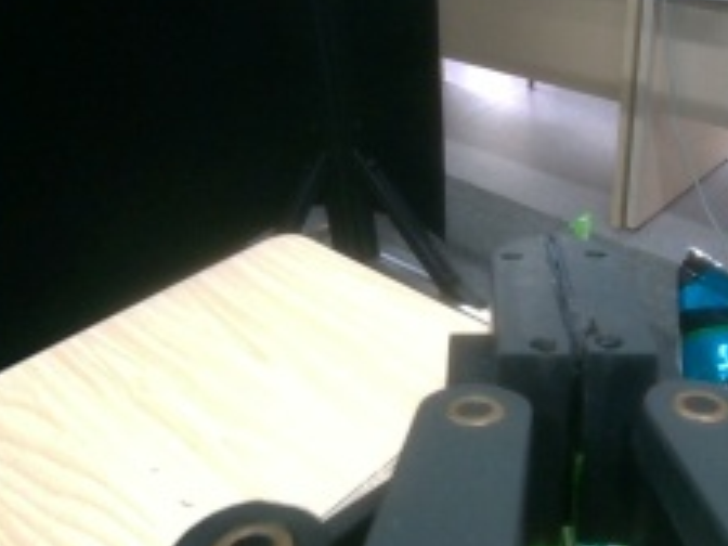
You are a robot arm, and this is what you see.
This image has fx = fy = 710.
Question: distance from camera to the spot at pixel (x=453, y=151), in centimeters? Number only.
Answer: 218.0

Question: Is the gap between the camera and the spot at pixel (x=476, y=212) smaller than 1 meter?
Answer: no

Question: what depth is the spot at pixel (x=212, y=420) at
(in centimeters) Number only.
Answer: 43.0

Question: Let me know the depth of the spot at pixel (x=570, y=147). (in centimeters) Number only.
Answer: 210.0

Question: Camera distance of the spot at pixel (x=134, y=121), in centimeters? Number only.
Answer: 127.3

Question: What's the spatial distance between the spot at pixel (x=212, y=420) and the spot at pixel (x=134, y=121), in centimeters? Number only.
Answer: 95.7

